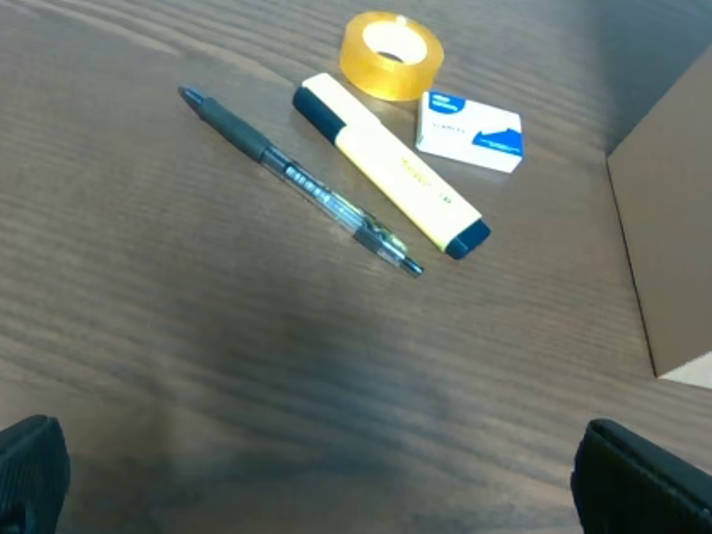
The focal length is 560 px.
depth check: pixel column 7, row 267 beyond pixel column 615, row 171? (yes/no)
No
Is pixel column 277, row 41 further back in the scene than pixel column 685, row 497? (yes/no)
Yes
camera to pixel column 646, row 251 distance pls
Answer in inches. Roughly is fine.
11
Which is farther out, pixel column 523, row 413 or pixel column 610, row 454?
pixel column 523, row 413
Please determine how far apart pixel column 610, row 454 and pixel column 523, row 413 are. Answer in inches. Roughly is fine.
6
